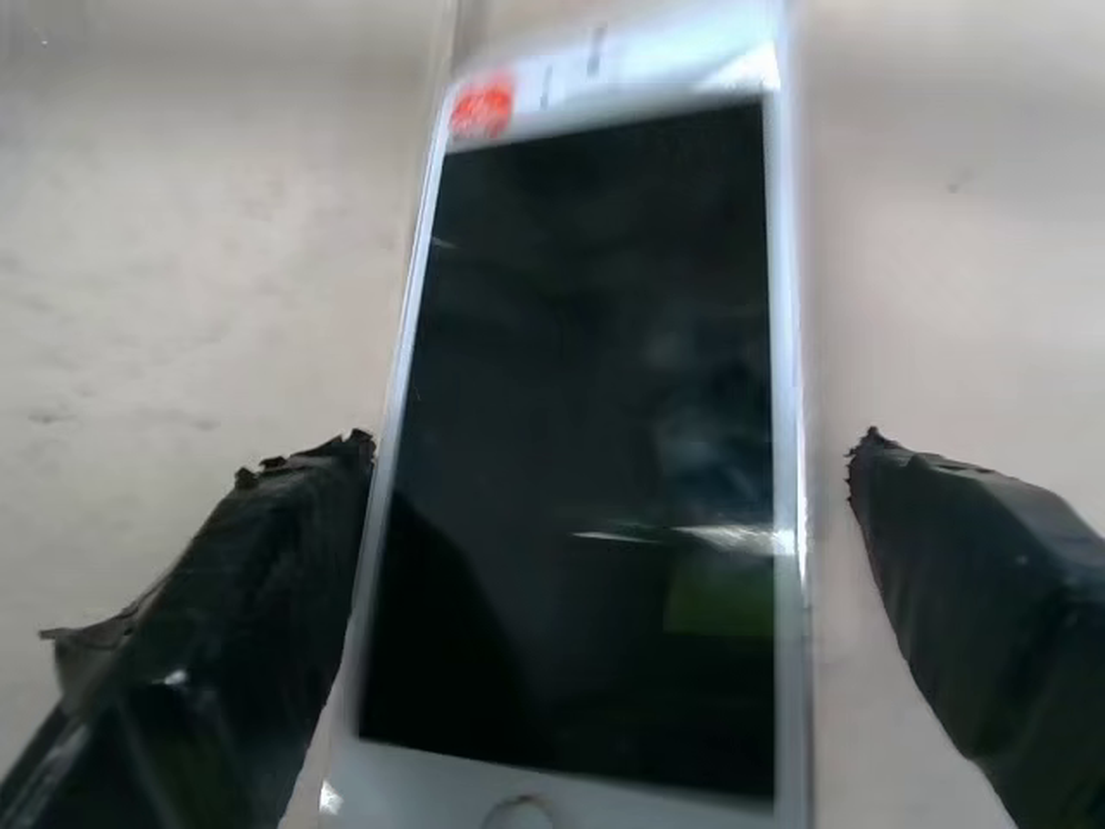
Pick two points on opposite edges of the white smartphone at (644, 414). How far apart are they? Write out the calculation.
Physical size ≈ 5.6 cm
Edge pixels: (387, 414), (803, 414)
Size in the image = 803 - 387 = 416 px
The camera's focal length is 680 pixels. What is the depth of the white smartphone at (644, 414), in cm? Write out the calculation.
Distance = focal length * physical size / size in the image = 680 * 5.6 / 416 = 9.2 cm
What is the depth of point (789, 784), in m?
0.071
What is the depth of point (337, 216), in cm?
11.6
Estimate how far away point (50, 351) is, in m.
0.111
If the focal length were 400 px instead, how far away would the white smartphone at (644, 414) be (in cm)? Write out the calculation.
Distance = focal length * physical size / size in the image = 400 * 5.6 / 416 = 5.4 cm
